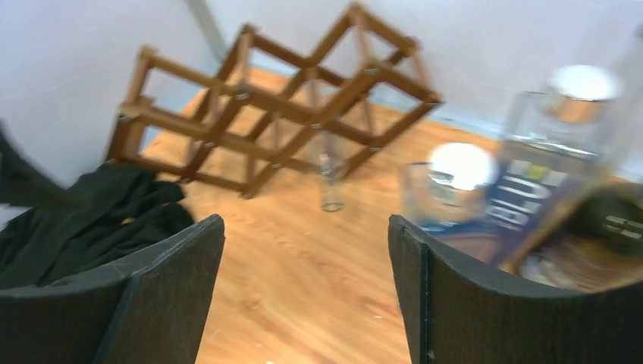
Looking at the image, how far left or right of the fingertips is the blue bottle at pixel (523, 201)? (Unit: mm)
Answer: 181 millimetres to the right
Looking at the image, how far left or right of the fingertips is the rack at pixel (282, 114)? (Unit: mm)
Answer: 40 millimetres to the left
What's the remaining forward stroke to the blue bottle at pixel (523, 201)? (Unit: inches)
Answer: approx. 3.3 inches
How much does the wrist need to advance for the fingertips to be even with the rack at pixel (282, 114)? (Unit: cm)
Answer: approx. 24.6 centimetres
